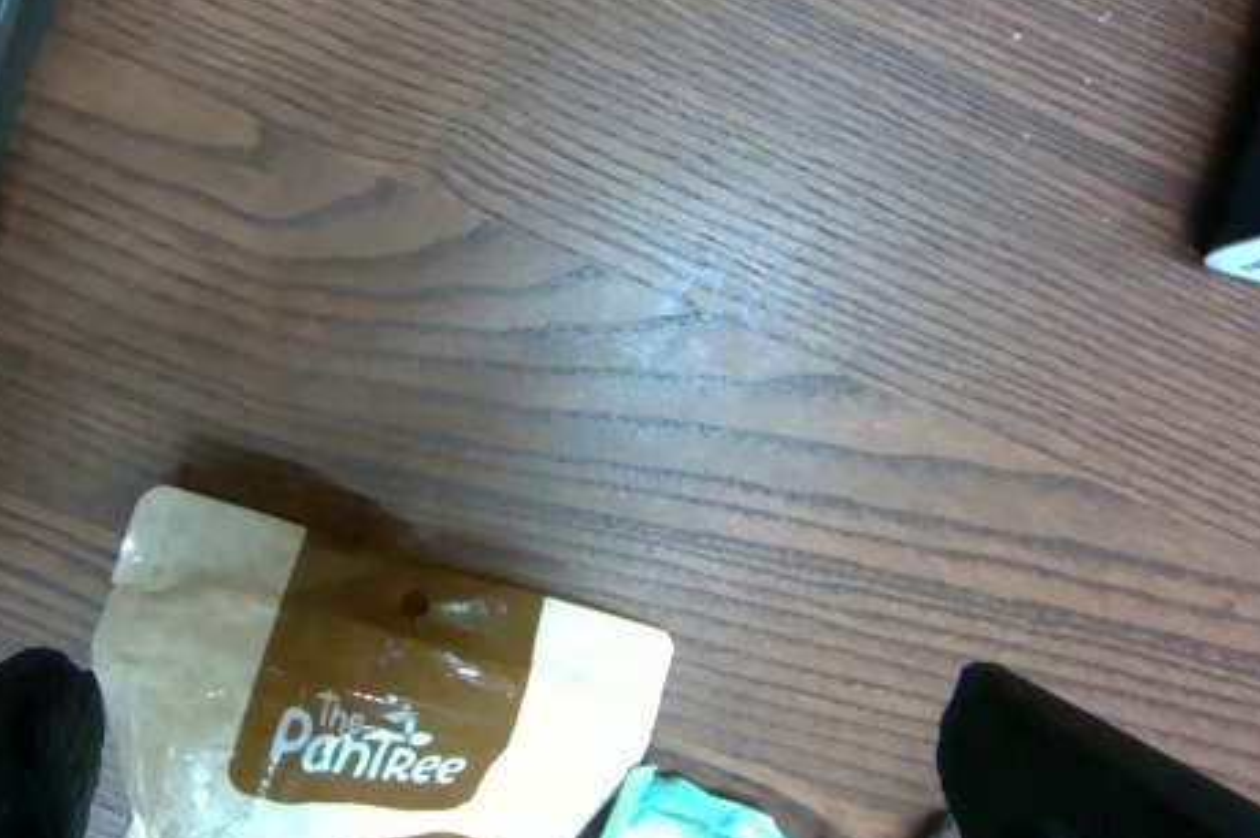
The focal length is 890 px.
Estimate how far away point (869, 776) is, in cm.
27.3
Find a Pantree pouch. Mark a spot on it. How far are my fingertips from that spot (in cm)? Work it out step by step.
Where the fingertips would meet: pixel (502, 702), depth ~ 9.5 cm
Pantree pouch: pixel (382, 713), depth ~ 22.8 cm
Forward = object depth - fingertip depth = 22.8 - 9.5 = 13.3 cm
Right of the fingertips ~ -3.2 cm
Down from the fingertips ~ 5.0 cm
Total distance = sqrt(forward**2 + right**2 + down**2) = sqrt(13.3**2 + (-3.2)**2 + 5.0**2) = 14.6 cm
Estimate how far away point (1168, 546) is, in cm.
27.1
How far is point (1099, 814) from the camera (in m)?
0.071
